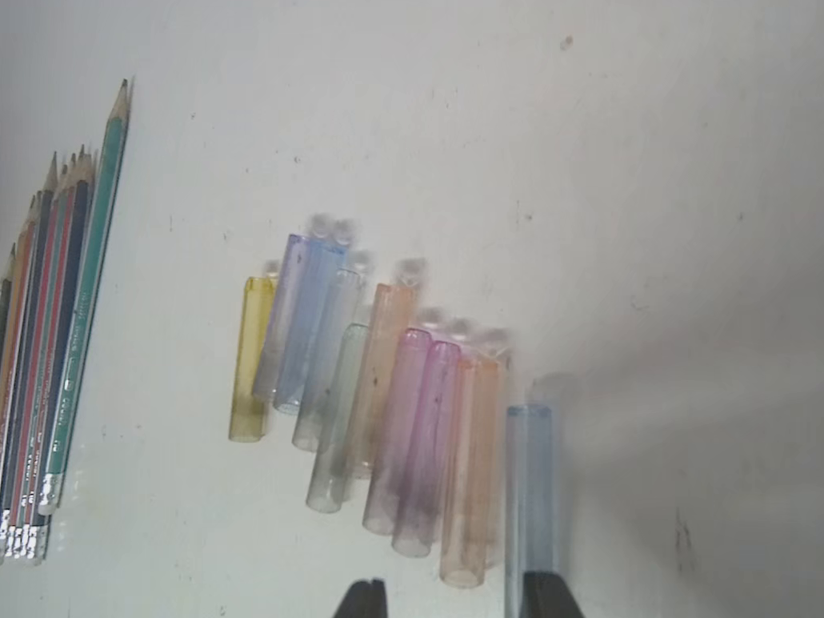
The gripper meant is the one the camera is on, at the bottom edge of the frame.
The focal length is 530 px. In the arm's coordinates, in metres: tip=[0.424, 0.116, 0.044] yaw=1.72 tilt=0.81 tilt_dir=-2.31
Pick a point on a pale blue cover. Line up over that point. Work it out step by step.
Pale blue cover: pixel (526, 492)
Where the gripper would land: (501, 565)
Offset right in the image: about 0.006 m
Offset up in the image: about 0.016 m
Image right, in the arm's axes = (cos(yaw), sin(yaw)) = (cos(1.72), sin(1.72)) = (-0.149, 0.989)
Image up, in the arm's axes = (-sin(yaw), cos(yaw)) = (-0.989, -0.149)
Move = offset right * image right + offset up * image up = 0.006 * (-0.149, 0.989) + 0.016 * (-0.989, -0.149) = (-0.017, 0.004) m
Goal = tip + move = (0.424, 0.116) + (-0.017, 0.004) = (0.407, 0.120) m
Distance to move = sqrt((-0.017)^2 + 0.004^2) = 0.017 m
Lined up before moving (within 0.02 m)? 0.017 < 0.02, so yes
